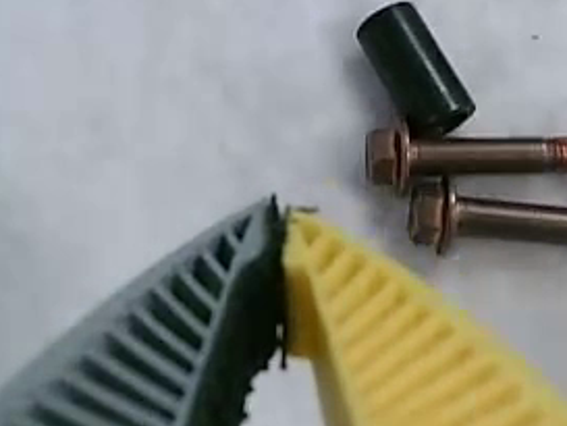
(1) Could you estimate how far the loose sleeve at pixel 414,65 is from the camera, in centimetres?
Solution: 23.4 cm
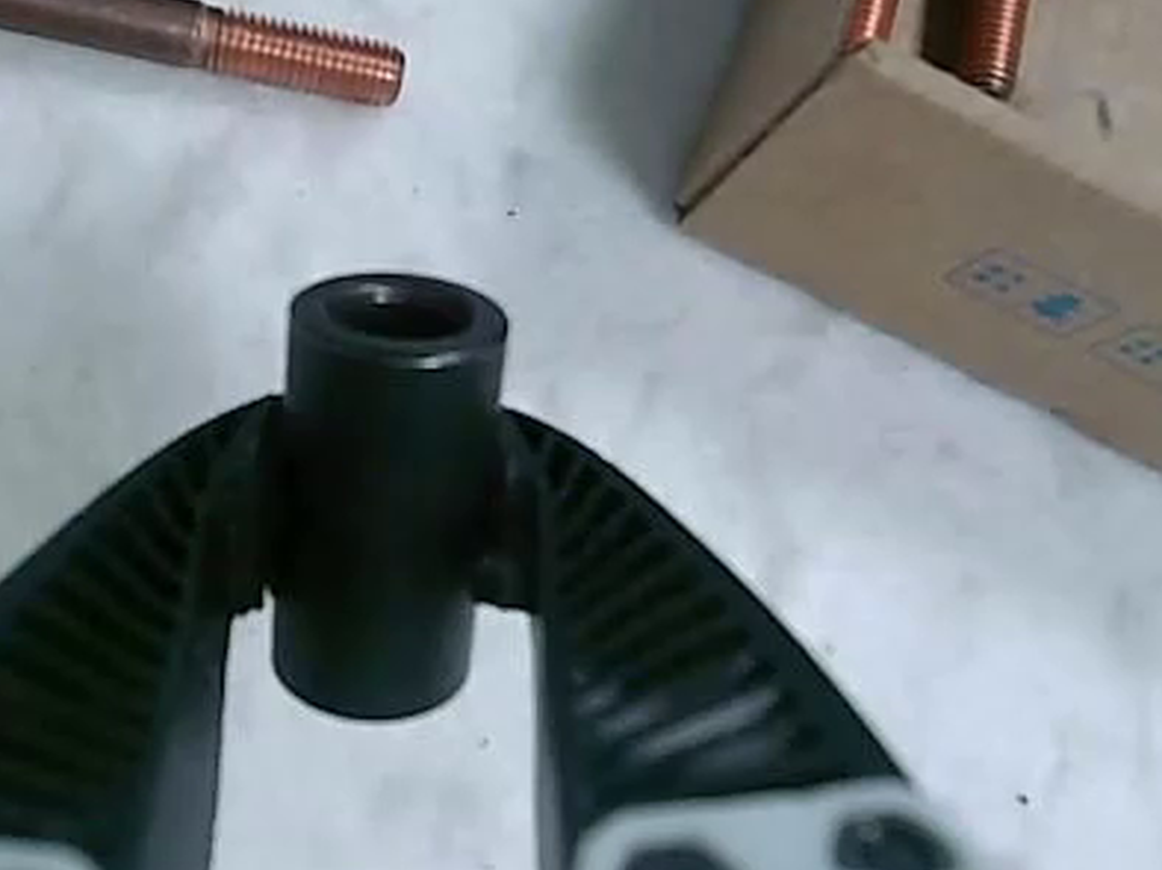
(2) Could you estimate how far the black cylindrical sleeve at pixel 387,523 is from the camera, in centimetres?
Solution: 11.9 cm
